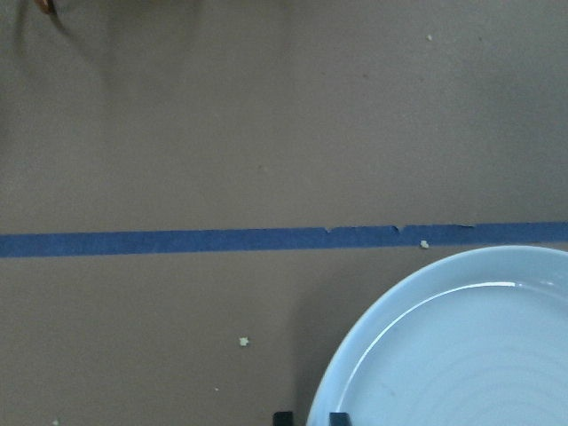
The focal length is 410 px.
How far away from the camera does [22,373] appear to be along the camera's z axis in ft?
0.530

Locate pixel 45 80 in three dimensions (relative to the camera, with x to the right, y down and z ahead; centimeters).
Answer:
(-11.1, -6.3, 19.2)

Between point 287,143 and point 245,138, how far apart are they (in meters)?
0.020

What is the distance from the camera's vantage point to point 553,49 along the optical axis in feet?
0.723

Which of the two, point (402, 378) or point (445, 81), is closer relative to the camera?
point (402, 378)

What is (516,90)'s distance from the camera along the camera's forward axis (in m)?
0.212

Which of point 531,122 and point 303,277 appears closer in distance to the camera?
point 303,277

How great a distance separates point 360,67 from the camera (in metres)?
0.208

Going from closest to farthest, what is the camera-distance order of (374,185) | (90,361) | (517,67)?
(90,361)
(374,185)
(517,67)

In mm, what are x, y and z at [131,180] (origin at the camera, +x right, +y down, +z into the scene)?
(-68, -15, 184)

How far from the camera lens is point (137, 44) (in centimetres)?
20.0

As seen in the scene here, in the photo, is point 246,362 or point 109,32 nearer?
point 246,362

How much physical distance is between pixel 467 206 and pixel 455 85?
2.51 inches

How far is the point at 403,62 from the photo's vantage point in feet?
0.690

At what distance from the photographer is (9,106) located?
18.7 cm

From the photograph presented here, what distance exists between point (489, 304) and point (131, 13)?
0.709ft

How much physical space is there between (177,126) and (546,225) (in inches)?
7.11

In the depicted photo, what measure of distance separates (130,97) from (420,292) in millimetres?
157

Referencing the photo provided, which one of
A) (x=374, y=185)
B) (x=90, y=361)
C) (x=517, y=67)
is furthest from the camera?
(x=517, y=67)

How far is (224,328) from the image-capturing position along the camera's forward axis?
0.172 metres

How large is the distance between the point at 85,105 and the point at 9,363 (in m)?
0.114

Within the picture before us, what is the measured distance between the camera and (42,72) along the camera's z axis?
193 millimetres

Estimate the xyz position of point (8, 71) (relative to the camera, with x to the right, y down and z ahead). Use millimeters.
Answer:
(-129, -67, 191)
